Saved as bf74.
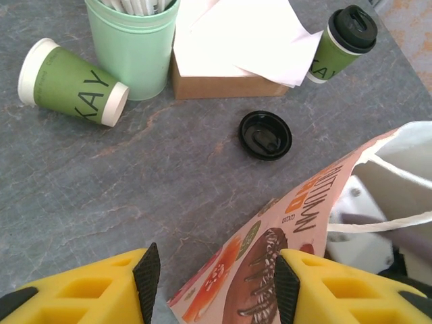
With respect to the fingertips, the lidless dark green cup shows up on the left side of the frame.
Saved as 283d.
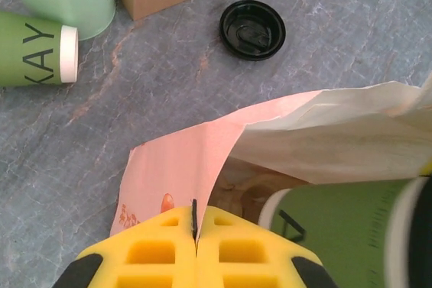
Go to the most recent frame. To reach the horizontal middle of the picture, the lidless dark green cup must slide right.
